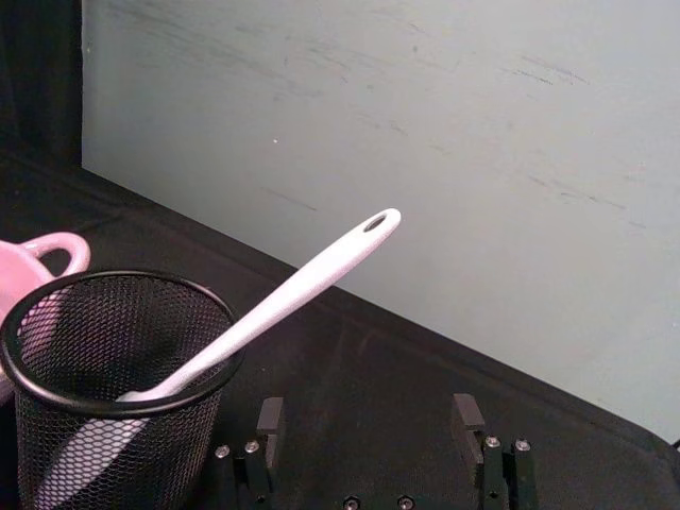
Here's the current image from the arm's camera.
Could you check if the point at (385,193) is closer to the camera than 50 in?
Yes.
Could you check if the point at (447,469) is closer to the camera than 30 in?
Yes.
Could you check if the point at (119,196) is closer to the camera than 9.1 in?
No.
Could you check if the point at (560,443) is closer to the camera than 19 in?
Yes.
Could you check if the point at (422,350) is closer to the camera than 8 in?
No.
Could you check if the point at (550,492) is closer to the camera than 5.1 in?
No.
